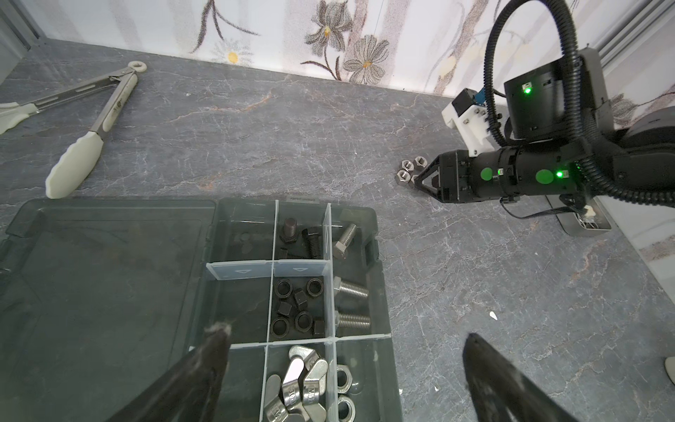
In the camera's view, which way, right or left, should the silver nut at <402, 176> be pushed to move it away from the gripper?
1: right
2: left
1

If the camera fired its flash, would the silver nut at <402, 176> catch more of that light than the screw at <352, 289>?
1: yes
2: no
2

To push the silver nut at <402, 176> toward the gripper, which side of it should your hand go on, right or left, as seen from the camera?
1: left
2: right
2

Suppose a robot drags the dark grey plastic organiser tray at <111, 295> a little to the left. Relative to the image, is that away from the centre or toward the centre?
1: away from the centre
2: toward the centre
1

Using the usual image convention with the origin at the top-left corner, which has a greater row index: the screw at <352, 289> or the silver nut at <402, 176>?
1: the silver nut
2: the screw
2

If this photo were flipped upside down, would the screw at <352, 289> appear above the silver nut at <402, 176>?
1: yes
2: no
1

